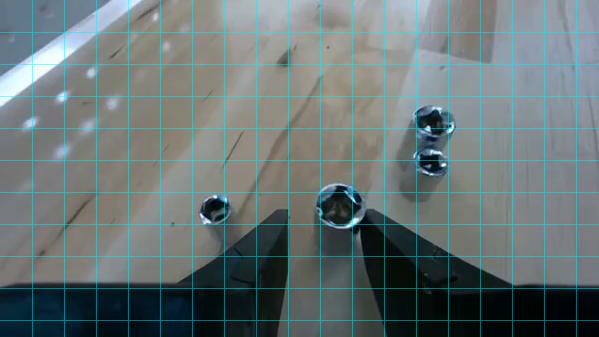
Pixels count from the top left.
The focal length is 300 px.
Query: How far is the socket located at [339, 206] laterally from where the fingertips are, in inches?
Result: right: 0.1 in
